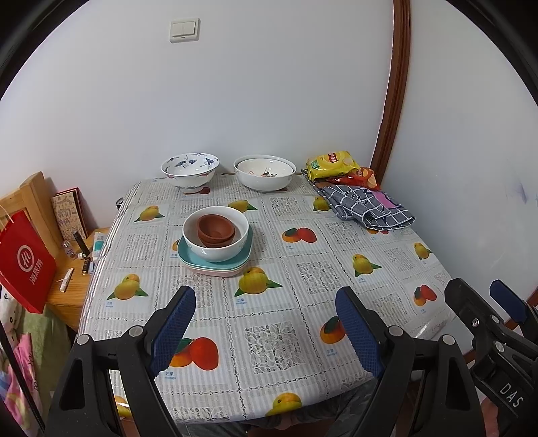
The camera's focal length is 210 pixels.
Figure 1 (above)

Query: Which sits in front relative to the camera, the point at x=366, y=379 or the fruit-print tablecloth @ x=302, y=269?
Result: the point at x=366, y=379
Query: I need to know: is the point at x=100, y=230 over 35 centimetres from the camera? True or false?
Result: true
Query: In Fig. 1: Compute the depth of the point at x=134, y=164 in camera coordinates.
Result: 59.7 centimetres
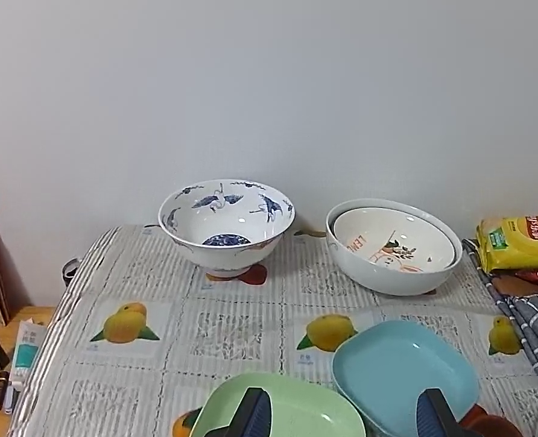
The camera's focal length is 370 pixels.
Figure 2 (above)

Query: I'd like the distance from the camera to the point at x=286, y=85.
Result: 51.3 centimetres
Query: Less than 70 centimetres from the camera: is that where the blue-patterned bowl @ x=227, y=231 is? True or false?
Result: true
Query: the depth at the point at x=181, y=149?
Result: 55.8 centimetres
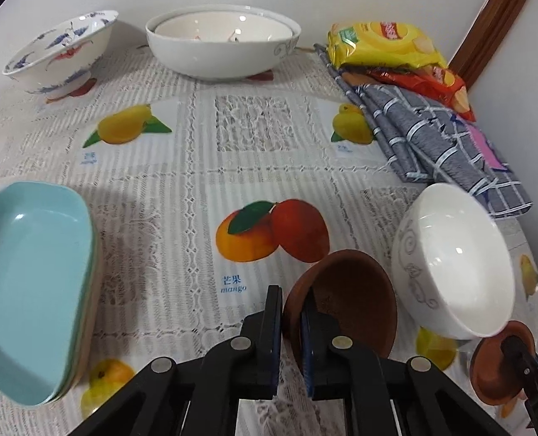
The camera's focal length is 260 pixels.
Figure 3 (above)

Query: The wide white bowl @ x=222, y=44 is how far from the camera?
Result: 20.2 centimetres
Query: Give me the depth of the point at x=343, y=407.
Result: 12.8 centimetres
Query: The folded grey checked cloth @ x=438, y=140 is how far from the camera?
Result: 20.0 centimetres
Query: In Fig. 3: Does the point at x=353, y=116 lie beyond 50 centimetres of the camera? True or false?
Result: false
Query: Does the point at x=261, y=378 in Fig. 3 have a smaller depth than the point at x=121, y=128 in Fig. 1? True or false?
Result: true
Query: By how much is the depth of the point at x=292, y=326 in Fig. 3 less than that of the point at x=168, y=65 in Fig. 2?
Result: 39.6 centimetres
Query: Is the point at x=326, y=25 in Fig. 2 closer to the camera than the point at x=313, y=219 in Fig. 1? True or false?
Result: true
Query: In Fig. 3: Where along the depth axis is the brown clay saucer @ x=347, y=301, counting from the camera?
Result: 12.7 centimetres
